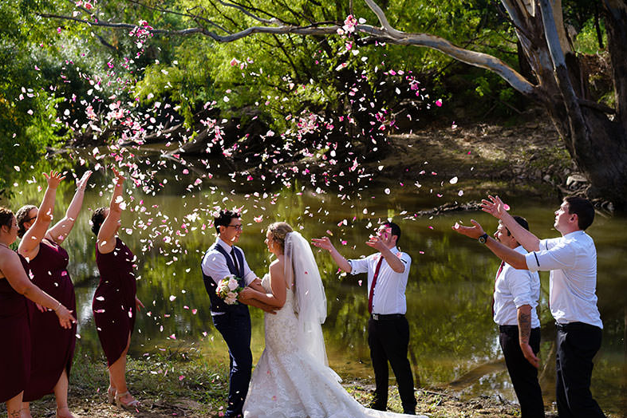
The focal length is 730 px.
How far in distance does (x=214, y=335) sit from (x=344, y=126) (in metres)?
16.1

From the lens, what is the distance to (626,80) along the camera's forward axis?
17600 mm

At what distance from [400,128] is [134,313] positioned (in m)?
24.3

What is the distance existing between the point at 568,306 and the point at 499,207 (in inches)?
34.7

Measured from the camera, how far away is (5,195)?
20865mm

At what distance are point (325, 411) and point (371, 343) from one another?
0.92 m

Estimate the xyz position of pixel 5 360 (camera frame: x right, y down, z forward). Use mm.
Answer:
(-2432, 1198, 5620)

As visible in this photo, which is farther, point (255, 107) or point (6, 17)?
point (255, 107)

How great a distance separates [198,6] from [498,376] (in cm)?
1675

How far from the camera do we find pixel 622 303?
39.2ft

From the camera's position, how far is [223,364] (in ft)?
30.2

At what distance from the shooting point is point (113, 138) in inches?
321

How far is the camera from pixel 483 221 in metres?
19.5

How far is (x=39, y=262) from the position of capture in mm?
6273

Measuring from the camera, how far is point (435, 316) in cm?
1147

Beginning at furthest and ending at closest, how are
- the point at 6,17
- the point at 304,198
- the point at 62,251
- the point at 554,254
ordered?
the point at 304,198, the point at 6,17, the point at 62,251, the point at 554,254

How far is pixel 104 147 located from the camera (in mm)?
32437

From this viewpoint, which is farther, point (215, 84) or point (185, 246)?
point (215, 84)

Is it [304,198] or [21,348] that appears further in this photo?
[304,198]

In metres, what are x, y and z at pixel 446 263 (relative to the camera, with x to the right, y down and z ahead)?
(2.70, 1.12, 14.95)

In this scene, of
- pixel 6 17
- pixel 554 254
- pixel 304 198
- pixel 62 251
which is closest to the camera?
pixel 554 254

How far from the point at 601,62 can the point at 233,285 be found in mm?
25584

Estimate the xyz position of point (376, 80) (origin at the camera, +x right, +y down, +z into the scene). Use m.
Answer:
(2.20, -4.51, 25.84)
